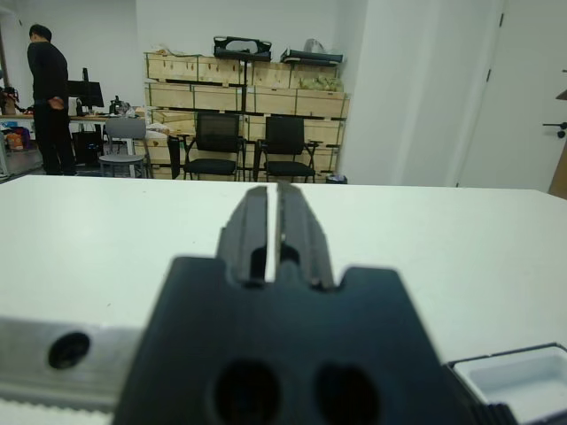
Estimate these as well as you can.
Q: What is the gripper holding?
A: Nothing
Q: Could you estimate how far the point @ (49, 98) is from the camera? I need it in m.
A: 2.19 metres.
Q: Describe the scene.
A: A dark gripper reaches over a large white table, with a white tray-like container at the right edge and a metallic piece with a dark hole at the left. Behind the table are two black chairs in front of stacked wooden crates. On the left, a person in dark clothes stands near a desk with a monitor, and there is a white door on the right.
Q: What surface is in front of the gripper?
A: A white tabletop
Q: I'd like the distance from the camera to the surface at (172, 96). I need it in m.
A: 2.80 metres.
